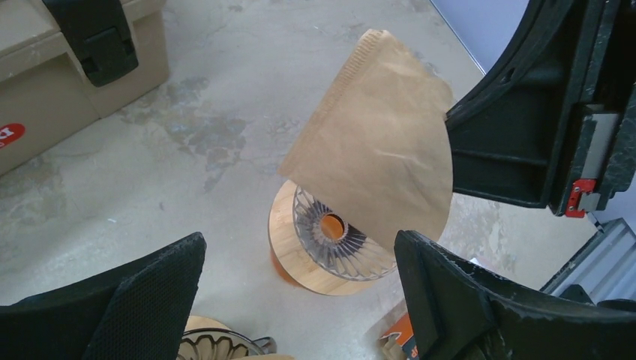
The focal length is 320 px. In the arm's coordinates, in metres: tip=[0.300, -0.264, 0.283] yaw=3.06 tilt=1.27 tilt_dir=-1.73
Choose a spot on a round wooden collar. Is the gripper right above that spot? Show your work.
Round wooden collar: at (305, 271)
Going straight down, the gripper lands at: (255, 290)
Error right in the picture ~ 0.029 m
Error up in the picture ~ 0.003 m
Picture right, in the arm's axes = (cos(yaw), sin(yaw)) = (cos(3.06), sin(3.06)) = (-0.997, 0.082)
Picture up, in the arm's axes = (-sin(yaw), cos(yaw)) = (-0.082, -0.997)
Move = error right * picture right + error up * picture up = 0.029 * (-0.997, 0.082) + 0.003 * (-0.082, -0.997) = (-0.029, -0.001) m
Target = tip + move = (0.300, -0.264) + (-0.029, -0.001) = (0.271, -0.265) m
Length of the move = sqrt((-0.029)**2 + (-0.001)**2) = 0.029 m
Lined up (within 0.02 m)? 0.029 >= 0.02, so no
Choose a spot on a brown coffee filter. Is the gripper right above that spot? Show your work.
Brown coffee filter: at (367, 160)
Going straight down, the gripper lands at: (255, 290)
Error right in the picture ~ 0.036 m
Error up in the picture ~ 0.048 m
Picture right, in the arm's axes = (cos(yaw), sin(yaw)) = (cos(3.06), sin(3.06)) = (-0.997, 0.082)
Picture up, in the arm's axes = (-sin(yaw), cos(yaw)) = (-0.082, -0.997)
Move = error right * picture right + error up * picture up = 0.036 * (-0.997, 0.082) + 0.048 * (-0.082, -0.997) = (-0.040, -0.045) m
Target = tip + move = (0.300, -0.264) + (-0.040, -0.045) = (0.260, -0.309) m
Length of the move = sqrt((-0.040)**2 + (-0.045)**2) = 0.060 m
Lined up (within 0.02 m)? 0.060 >= 0.02, so no
